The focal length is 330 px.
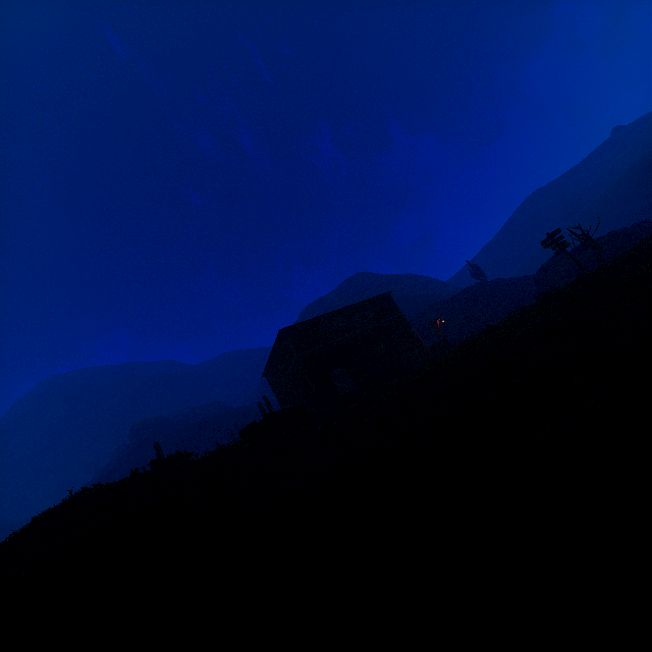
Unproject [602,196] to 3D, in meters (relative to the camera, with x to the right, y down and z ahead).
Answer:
(48.20, -22.64, 56.81)

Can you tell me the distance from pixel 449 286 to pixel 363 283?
1876 centimetres

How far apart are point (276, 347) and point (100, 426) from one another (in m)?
79.1

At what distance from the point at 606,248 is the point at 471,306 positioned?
13834 mm

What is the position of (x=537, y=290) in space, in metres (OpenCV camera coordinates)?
(22.78, -3.79, 35.12)

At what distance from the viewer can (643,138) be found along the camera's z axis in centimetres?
6600

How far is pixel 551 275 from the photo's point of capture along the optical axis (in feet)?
107

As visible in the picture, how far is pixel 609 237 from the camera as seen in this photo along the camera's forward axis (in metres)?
29.5

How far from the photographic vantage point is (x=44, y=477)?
69.1 m

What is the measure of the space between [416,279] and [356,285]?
14025 mm

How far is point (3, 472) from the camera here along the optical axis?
72125mm

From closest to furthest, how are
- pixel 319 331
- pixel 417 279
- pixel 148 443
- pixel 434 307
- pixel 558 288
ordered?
pixel 558 288
pixel 319 331
pixel 434 307
pixel 148 443
pixel 417 279

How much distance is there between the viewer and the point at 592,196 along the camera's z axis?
2913 inches

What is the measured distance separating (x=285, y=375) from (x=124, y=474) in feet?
120

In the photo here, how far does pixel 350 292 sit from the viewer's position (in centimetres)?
7250

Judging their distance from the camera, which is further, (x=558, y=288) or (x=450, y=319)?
(x=450, y=319)

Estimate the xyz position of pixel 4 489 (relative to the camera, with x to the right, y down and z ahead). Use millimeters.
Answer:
(-67722, 34451, 68688)

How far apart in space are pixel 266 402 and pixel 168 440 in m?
30.5

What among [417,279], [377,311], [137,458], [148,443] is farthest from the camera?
[417,279]

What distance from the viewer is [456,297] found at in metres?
42.3

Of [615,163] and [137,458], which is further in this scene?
[615,163]

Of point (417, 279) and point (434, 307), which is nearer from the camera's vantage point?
point (434, 307)

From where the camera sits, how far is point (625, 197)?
52.4 m
